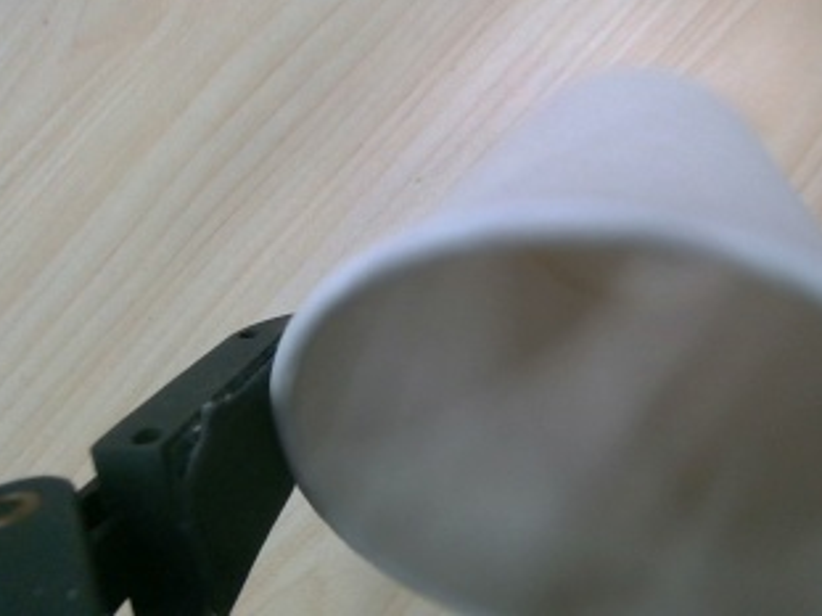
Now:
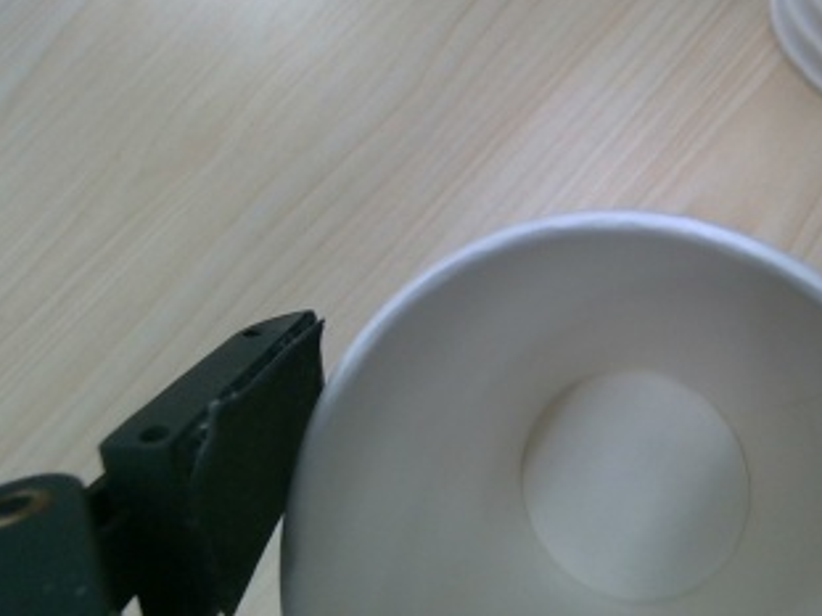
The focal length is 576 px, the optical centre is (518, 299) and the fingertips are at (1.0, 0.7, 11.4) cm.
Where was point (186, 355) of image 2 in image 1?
[144, 255]
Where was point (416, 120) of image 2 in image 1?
out of view
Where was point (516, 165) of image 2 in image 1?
[501, 55]
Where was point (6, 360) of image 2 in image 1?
out of view
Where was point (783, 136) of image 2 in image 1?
[806, 35]
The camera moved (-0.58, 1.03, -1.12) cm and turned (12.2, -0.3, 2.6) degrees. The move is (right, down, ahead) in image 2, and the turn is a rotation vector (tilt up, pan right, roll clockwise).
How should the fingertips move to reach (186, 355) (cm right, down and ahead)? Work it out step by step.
Match in image 1: (144, 255)
Lens distortion: small
Without the rotation = (144, 255) rotated by (-12.2, 0.3, -2.6) degrees = (146, 395)
Shift in x = 146 − 186 = -40 px
Pixels from centre = 146 − 518 = -372 px
Depth = (focal length × move right − pixels from centre × move ahead) ÷ shift = (576 × (-0.58) − (-372) × (-1.12)) ÷ (-40) = (-334.08 − 416.64) ÷ (-40) = -750.72 ÷ (-40) = 18.8 cm
Right of the camera = (x − centre x) × depth ÷ focal length = (186 − 518) × 18.8 ÷ 576 = -10.8 cm
Down from the camera = (y − centre y) × depth ÷ focal length = (355 − 299) × 18.8 ÷ 576 = 1.8 cm
Offset = (right, down, depth) − fingertips = (-10.8, 1.8, 18.8) − (1.0, 0.7, 11.4) = (-11.8, 1.1, 7.4) cm
Is that point where the fingertips would close? no
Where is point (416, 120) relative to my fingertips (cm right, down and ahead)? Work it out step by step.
Match in image 1: out of view, so can't triangulate
Estimated depth ≈ 20.0 cm
Right of the camera = (x − centre x) × depth ÷ focal length = (416 − 518) × 20.0 ÷ 576 = -3.5 cm
Down from the camera = (y − centre y) × depth ÷ focal length = (120 − 299) × 20.0 ÷ 576 = -6.2 cm
Offset = (right, down, depth) − fingertips = (-3.5, -6.2, 20.0) − (1.0, 0.7, 11.4) = (-4.5, -6.9, 8.6) cm
Is that point where the fingertips would close? no
